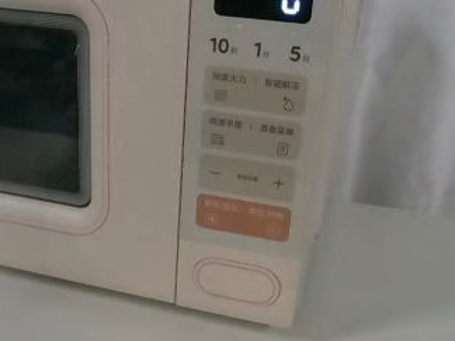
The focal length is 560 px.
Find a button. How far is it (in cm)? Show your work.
Position in the image: (249, 284)
Edges: (195, 272), (280, 289)
Span in the image = sqrt((280 - 195)**2 + (289 - 272)**2) = 87 px
Actual span ~ 5.6 cm
Distance from the camera = focal length * actual span / span in the image = 560 * 5.6 / 87 = 36.0 cm
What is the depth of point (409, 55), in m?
0.611
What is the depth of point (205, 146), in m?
0.329
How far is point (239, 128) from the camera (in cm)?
32.0
